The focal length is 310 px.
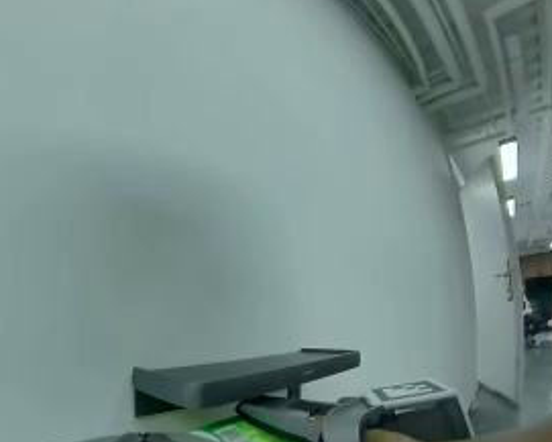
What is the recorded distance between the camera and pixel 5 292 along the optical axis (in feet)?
0.557

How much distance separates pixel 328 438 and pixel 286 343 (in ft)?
0.784

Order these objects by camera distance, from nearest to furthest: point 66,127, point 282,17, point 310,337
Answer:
point 66,127 → point 310,337 → point 282,17

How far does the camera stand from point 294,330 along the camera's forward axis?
457 mm

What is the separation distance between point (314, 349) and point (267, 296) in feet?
0.418

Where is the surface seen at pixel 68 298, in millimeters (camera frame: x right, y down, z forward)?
(-171, 62, 211)

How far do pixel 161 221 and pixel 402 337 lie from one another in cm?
80.2

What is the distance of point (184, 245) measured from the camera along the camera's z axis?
0.330m

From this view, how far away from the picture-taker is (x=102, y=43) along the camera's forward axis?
0.320 metres

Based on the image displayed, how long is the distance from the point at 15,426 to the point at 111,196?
23.3 cm

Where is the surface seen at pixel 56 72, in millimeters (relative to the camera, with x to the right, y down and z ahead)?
(-210, -172, 260)

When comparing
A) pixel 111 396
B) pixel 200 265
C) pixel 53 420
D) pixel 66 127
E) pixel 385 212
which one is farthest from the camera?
pixel 385 212

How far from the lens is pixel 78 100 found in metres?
0.272

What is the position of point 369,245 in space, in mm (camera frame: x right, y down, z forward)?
(219, 53, 768)

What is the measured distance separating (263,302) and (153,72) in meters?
0.335

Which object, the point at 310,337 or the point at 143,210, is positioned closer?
the point at 143,210

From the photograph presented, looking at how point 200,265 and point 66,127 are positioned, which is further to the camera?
point 200,265

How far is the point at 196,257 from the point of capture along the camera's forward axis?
0.339m

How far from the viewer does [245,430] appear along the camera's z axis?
23.0 centimetres

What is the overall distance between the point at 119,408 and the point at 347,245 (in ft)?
1.763

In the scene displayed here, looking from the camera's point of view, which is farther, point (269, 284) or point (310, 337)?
point (310, 337)

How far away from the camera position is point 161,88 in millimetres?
371

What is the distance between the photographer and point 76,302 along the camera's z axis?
0.710ft
